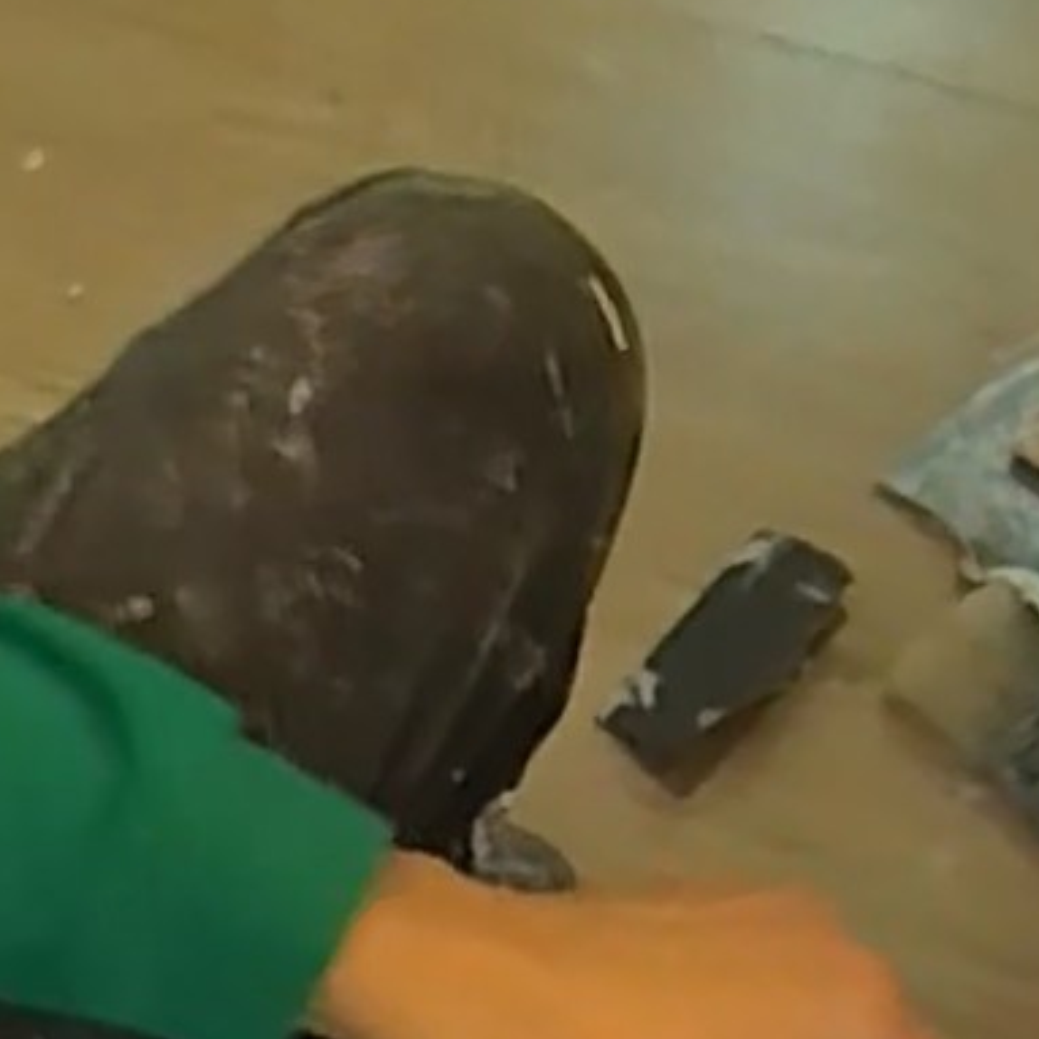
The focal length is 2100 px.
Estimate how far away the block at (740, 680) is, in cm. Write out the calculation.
Edges: (825, 550), (637, 766)
True span ≈ 12.4 cm
Span in pixels = √((825 - 637)² + (766 - 550)²) = 286 px
Depth = focal length · true span / span in pixels = 2100 · 12.4 / 286 = 91.0 cm
